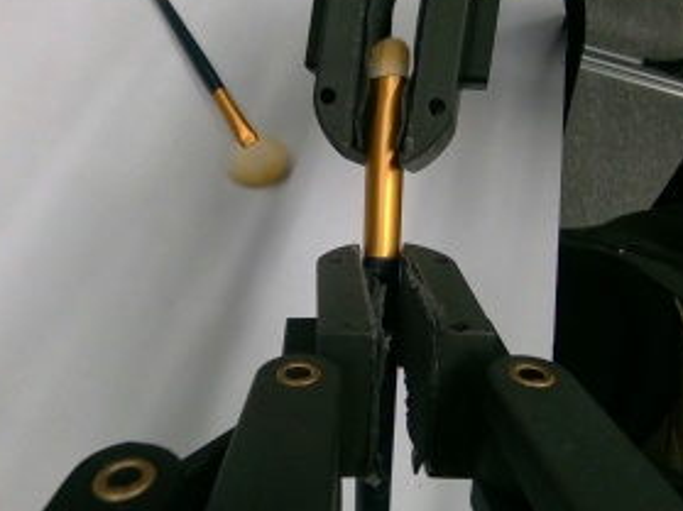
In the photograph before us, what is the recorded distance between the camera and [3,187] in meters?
0.22

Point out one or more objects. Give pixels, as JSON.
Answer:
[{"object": "brush", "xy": [383, 160]}]

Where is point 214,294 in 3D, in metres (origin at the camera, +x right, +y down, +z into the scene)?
(-0.050, 0.015, 0.209)

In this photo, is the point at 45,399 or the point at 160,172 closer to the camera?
the point at 45,399

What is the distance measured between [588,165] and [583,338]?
0.89m

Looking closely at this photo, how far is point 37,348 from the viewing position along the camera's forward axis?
0.19m

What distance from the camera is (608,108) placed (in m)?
1.22

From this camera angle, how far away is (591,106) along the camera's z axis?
121.3 cm

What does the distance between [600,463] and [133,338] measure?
178 mm

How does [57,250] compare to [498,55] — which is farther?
[498,55]

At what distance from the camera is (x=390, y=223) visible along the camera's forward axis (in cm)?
9.7

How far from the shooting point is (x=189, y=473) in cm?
6.0

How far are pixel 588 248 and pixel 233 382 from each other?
0.29 meters

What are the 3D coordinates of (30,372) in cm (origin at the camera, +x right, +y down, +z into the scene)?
(-11.1, 4.2, 18.7)

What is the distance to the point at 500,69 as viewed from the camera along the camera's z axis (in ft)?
0.94

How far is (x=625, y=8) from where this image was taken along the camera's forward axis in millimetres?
1422

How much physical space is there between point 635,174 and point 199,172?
1.10 m

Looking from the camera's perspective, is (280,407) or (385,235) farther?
(385,235)
